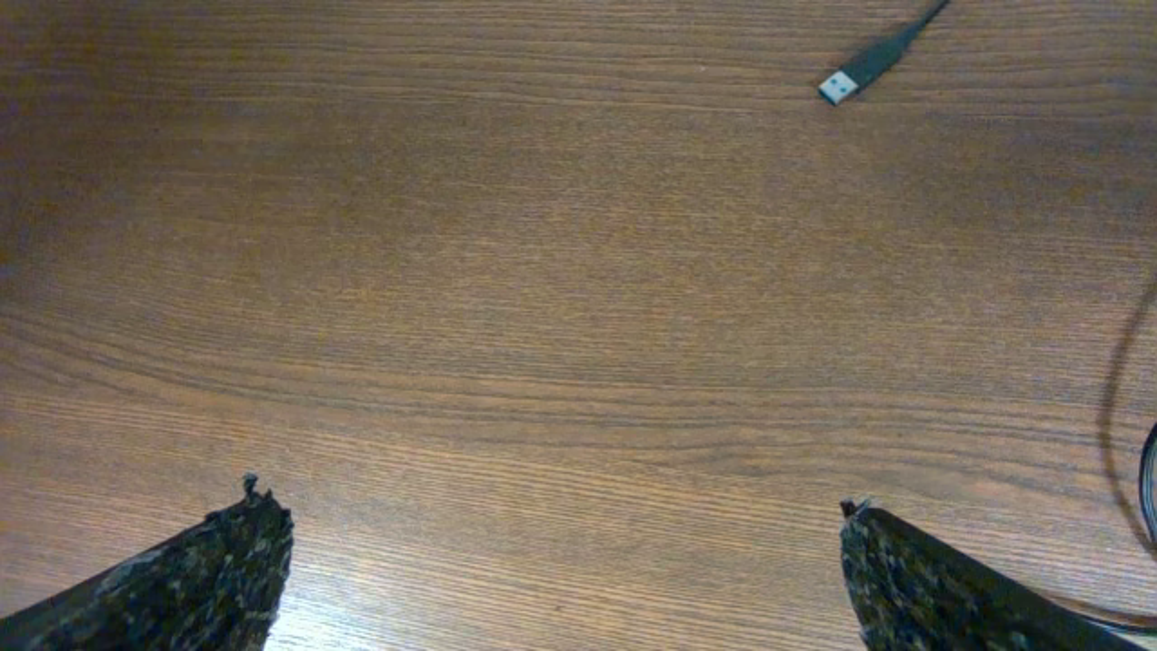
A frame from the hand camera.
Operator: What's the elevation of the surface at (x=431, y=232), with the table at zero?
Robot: 0.0 centimeters
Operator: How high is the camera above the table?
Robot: 26.9 centimeters
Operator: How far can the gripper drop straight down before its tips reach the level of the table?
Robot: 17.1 centimeters
